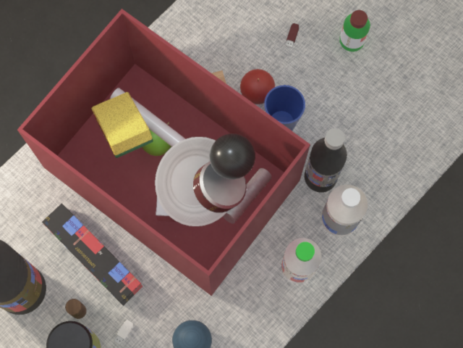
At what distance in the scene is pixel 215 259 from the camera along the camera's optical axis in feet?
5.34

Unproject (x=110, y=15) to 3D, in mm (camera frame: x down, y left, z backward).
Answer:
(-425, 326, -2504)

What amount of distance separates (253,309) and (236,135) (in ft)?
1.07

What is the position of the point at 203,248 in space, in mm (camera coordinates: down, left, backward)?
(130, 49, -1633)

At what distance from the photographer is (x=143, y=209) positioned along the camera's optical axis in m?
1.65

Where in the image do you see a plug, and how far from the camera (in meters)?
[124,331], 1.588 meters

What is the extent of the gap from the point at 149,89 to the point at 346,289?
0.86 meters

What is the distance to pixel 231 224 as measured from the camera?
1645mm

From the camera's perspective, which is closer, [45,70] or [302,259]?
[302,259]

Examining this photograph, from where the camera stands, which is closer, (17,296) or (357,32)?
(17,296)

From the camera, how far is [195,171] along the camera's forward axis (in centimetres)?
154.8

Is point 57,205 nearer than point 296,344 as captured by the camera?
Yes

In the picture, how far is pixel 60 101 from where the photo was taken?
1.53 metres

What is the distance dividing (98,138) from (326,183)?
0.42m

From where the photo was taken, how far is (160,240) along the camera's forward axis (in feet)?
4.70

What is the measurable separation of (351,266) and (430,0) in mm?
534

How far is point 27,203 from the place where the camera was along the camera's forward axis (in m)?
1.66

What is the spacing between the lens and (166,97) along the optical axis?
1707 mm

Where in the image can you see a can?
(218, 190)
